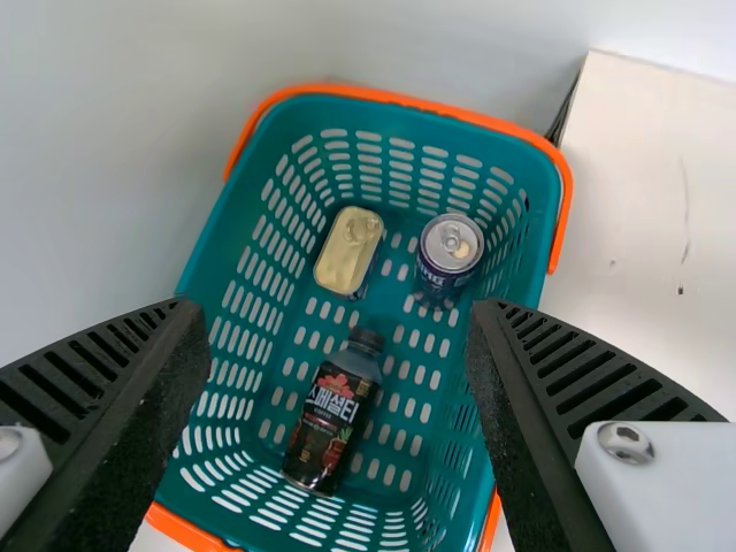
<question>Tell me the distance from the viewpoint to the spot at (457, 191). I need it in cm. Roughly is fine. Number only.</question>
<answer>48</answer>
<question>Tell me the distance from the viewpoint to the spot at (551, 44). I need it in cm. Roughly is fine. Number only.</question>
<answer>46</answer>
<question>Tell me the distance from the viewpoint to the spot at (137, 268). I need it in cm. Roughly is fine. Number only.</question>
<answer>44</answer>
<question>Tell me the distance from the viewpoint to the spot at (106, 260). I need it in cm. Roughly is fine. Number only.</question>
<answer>42</answer>
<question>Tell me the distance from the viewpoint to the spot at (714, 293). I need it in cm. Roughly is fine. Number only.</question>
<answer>37</answer>
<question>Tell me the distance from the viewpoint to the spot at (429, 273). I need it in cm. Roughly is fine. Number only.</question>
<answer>40</answer>
